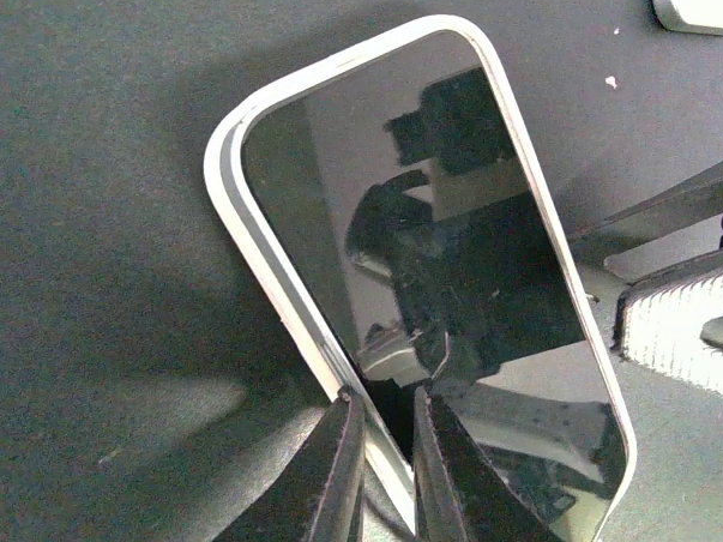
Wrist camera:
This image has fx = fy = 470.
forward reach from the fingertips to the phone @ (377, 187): 3 cm
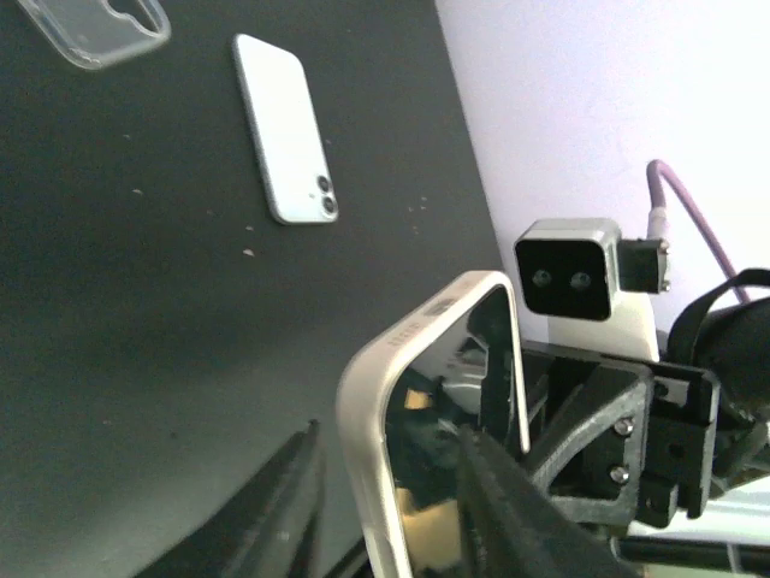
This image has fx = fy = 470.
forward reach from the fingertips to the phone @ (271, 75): 33 cm
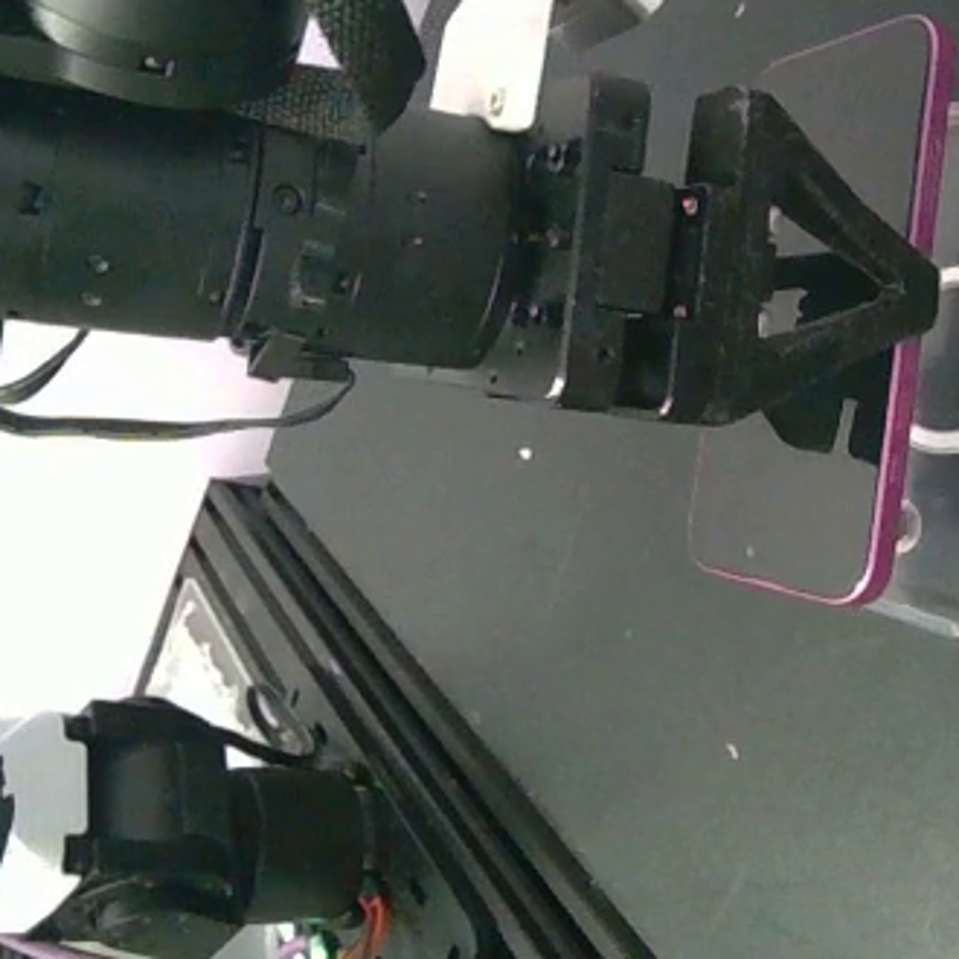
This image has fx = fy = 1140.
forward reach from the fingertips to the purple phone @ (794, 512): 17 cm
